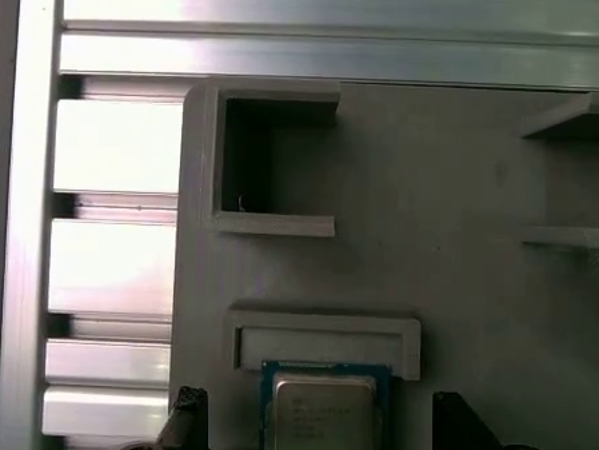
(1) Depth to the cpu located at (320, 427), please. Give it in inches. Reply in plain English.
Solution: Estimated at 6.1 inches.
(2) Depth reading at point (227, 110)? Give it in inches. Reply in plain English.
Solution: 5.2 inches.
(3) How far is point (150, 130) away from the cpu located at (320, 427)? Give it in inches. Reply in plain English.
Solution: roughly 4.2 inches
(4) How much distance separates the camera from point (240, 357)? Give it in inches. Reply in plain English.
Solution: Depth: 6.2 inches.
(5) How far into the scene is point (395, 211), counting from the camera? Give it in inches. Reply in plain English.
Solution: Roughly 6.6 inches from the viewpoint.
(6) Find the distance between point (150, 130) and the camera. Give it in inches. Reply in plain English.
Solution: About 6.8 inches from the camera.
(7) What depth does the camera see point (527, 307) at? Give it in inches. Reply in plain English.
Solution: Somewhere near 6.6 inches.
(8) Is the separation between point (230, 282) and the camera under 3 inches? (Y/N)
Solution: N
